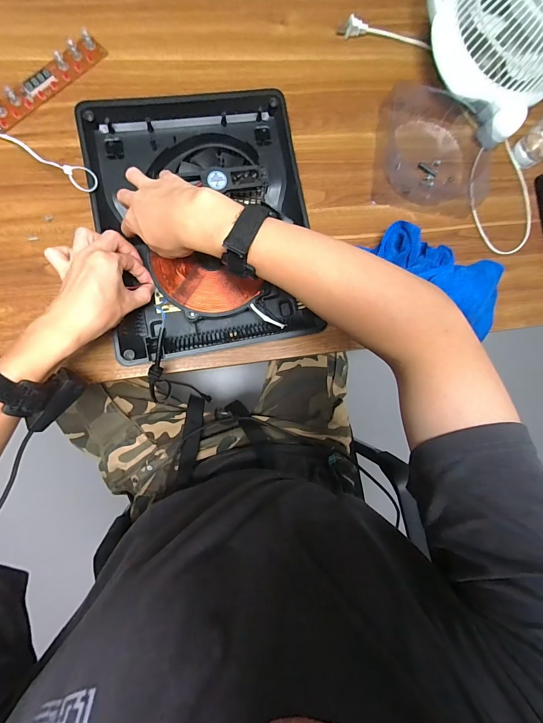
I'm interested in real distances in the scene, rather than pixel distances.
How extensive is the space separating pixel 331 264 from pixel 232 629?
0.279m

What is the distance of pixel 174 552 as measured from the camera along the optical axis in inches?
11.32

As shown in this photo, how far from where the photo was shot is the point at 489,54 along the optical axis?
19.08 inches

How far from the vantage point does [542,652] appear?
0.563ft

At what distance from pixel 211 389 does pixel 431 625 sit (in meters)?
1.076

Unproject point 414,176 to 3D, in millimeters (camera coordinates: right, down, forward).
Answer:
(236, -306, 533)

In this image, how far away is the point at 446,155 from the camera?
0.544m

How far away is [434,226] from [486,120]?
18.6cm

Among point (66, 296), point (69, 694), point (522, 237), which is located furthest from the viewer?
point (522, 237)

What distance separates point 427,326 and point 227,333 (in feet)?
0.868

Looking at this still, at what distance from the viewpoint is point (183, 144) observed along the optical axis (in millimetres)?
433

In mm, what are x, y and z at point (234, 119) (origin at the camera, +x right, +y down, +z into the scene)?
(-53, -350, 466)

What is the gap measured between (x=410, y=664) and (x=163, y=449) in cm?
49.9

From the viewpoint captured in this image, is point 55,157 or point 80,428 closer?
point 55,157

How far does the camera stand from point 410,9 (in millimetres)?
565

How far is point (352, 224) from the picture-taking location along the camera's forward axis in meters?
0.511

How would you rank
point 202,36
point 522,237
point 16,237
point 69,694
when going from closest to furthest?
point 69,694
point 16,237
point 202,36
point 522,237

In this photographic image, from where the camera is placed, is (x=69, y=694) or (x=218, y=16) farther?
(x=218, y=16)

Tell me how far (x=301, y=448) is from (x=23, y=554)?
3.498ft

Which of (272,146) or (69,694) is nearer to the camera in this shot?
(69,694)

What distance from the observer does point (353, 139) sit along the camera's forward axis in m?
0.524

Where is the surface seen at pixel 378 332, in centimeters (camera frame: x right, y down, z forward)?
(8.8, -2.4, 26.7)

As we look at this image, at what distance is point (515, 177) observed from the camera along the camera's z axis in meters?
0.564
